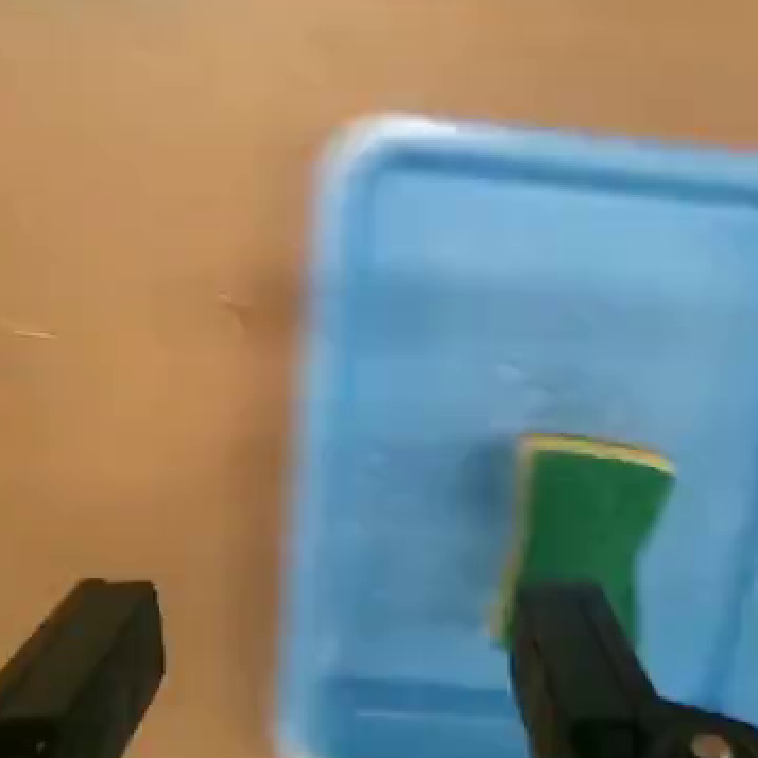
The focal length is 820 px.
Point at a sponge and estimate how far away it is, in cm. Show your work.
Pixel: (589, 495)
Edge pixels: (514, 536), (638, 553)
Size in the image = √((638 - 514)² + (553 - 536)²) = 125 px
Physical size ≈ 5.8 cm
Depth = focal length · physical size / size in the image = 820 · 5.8 / 125 = 38.0 cm
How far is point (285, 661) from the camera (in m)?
0.432
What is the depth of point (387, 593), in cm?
41.7
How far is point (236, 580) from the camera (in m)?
0.423
